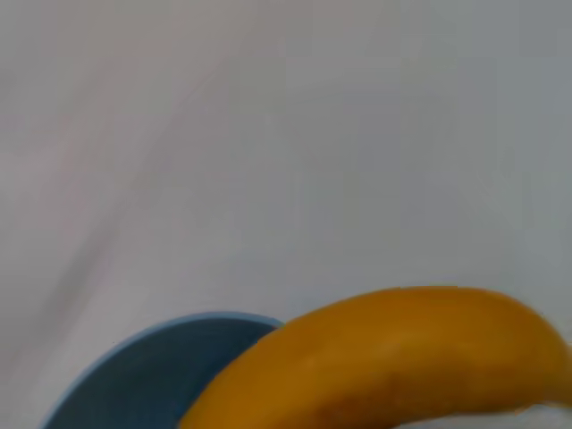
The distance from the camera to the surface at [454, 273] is 0.266 m.
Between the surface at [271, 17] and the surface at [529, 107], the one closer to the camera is the surface at [529, 107].
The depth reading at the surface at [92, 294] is 0.302 m.
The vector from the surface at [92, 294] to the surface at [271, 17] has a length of 0.216 m.
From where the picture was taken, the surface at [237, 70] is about 0.358 m away.
